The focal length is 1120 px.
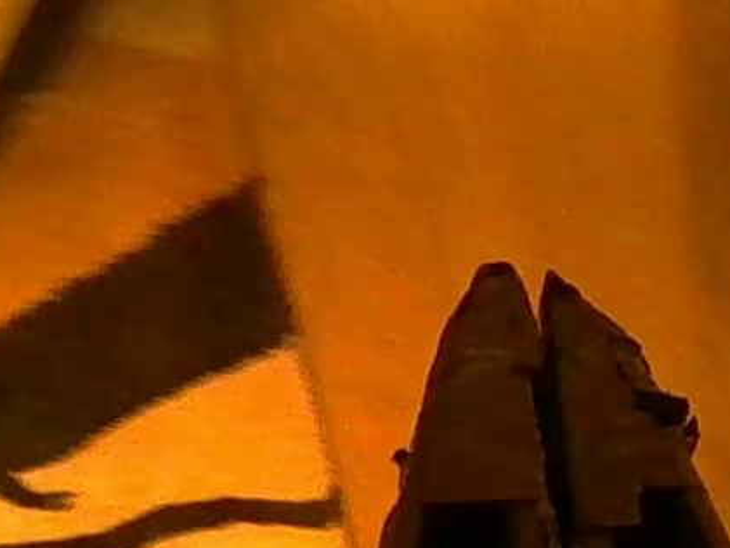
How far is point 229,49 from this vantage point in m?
0.57

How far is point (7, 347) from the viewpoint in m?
0.64

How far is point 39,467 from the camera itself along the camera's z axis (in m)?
0.66

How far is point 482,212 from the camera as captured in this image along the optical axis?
0.58 m

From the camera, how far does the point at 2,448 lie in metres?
0.66

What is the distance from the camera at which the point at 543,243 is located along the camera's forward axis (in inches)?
22.87

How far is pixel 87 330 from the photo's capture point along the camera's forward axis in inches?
24.80

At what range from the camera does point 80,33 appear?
0.57 meters

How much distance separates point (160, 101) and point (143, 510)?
0.791 feet

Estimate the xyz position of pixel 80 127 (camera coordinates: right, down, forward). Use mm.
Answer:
(-142, -73, 590)

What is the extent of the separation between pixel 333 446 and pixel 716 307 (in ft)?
0.74

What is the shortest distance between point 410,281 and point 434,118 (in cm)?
8.8

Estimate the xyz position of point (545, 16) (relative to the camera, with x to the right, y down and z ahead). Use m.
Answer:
(0.087, -0.120, 0.540)

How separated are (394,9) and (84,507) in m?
0.34

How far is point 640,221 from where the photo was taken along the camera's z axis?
570 mm

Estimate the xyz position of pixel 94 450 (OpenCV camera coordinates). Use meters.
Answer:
(-0.154, 0.102, 0.653)

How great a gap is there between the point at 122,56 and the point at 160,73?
0.02 m

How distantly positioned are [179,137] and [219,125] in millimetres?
22
